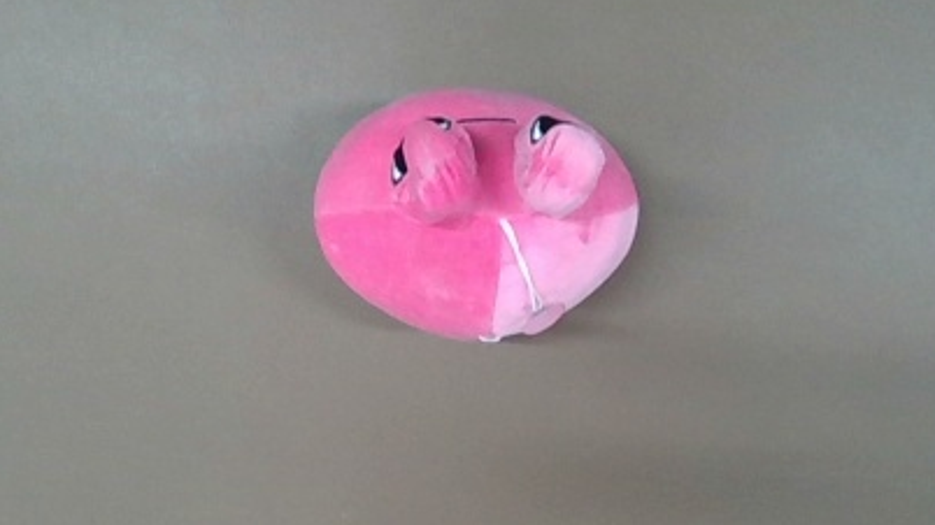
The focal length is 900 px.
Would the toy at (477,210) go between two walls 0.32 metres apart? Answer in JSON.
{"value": true}
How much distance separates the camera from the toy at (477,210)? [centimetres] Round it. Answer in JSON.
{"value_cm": 47}
